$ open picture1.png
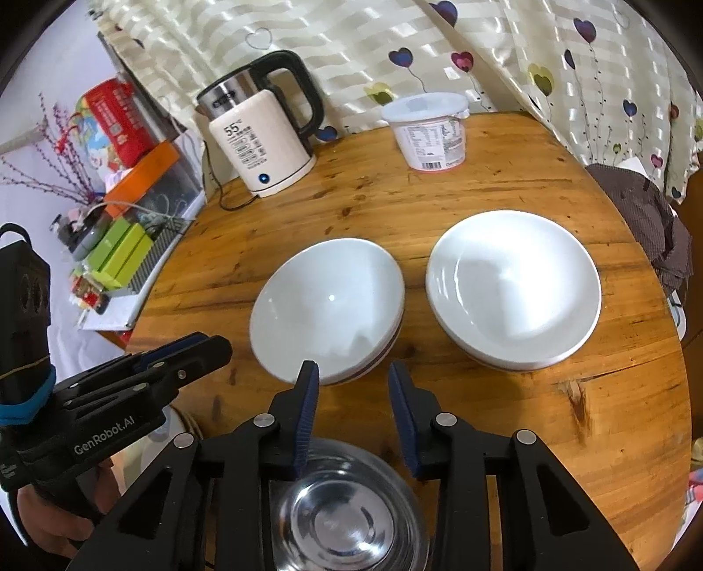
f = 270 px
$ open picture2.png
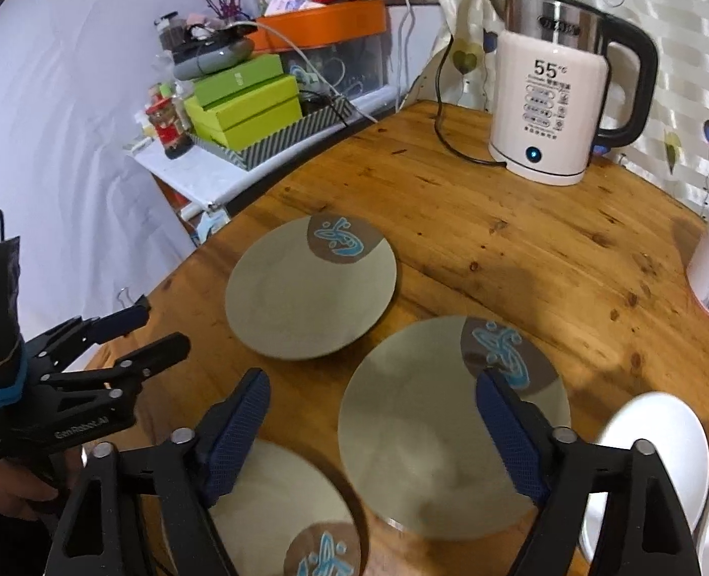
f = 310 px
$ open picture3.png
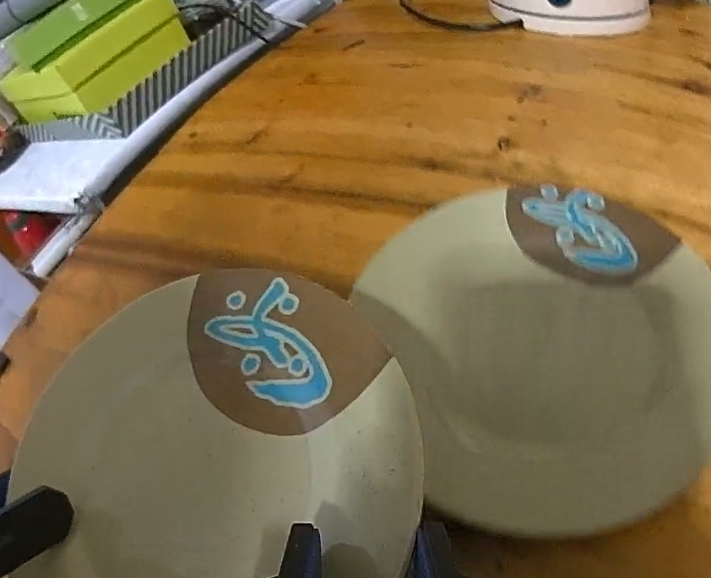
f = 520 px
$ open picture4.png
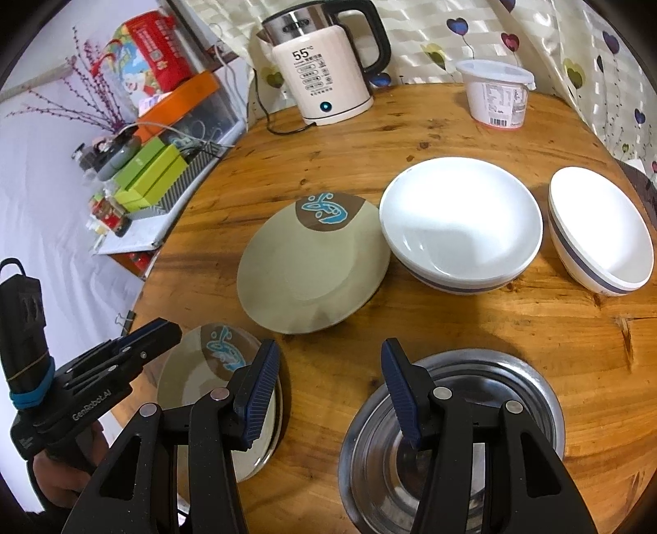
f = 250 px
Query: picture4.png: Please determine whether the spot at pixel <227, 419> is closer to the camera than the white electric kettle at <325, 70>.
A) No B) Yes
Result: B)
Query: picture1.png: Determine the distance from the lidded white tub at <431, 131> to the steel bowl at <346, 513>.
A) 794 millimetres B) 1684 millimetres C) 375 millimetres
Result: C)
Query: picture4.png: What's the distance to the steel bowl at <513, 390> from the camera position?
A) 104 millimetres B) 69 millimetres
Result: A)
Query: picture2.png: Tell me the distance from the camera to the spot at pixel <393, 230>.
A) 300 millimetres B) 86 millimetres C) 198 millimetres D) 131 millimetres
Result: A)
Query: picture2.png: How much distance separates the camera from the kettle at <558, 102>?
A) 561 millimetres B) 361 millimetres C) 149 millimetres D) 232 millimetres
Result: D)
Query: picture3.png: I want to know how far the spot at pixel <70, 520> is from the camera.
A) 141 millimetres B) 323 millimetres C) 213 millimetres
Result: A)
